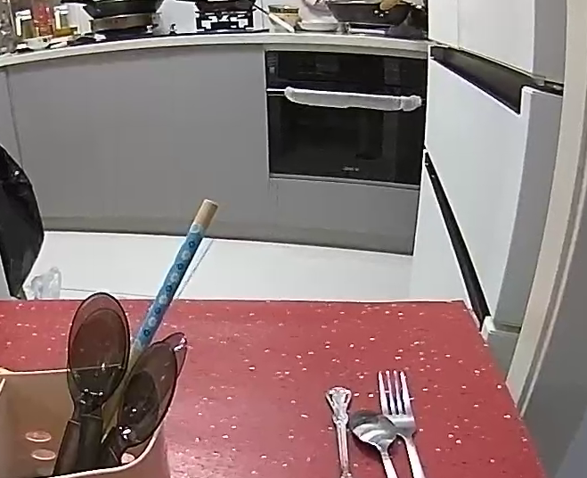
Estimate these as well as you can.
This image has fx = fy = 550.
Tell me how far into the scene point <363, 71> sits, measured from the camera. Report lengths in m.
1.81 m
Need depth of point <349, 89> from the camera. Report lengths in m.
1.84 m
Is point <252, 134> or point <336, 390> the nearer one?
point <336, 390>
